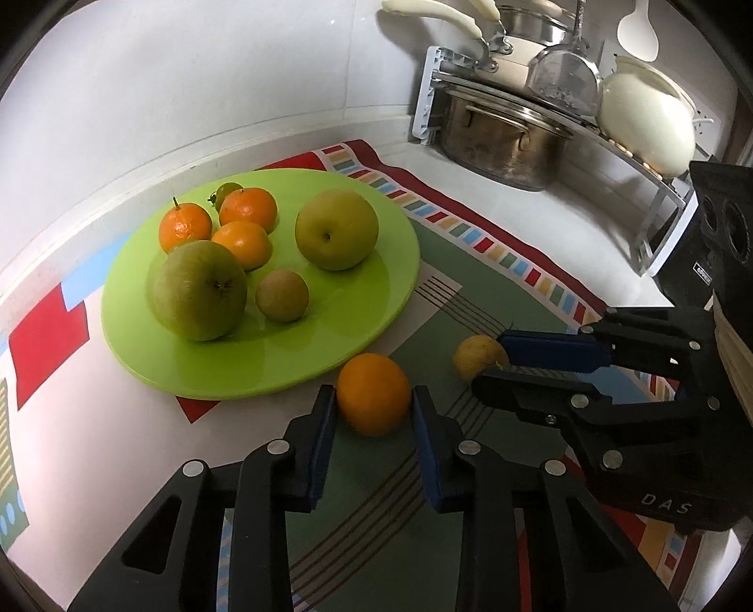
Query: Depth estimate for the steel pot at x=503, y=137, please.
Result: roughly 28.5 cm
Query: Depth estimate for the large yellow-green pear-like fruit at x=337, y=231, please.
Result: roughly 14.8 cm
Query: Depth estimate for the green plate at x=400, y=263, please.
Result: roughly 17.1 cm
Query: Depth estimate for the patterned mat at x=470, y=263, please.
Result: roughly 20.8 cm
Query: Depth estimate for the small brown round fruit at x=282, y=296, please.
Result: roughly 13.5 cm
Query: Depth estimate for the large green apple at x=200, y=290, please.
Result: roughly 11.0 cm
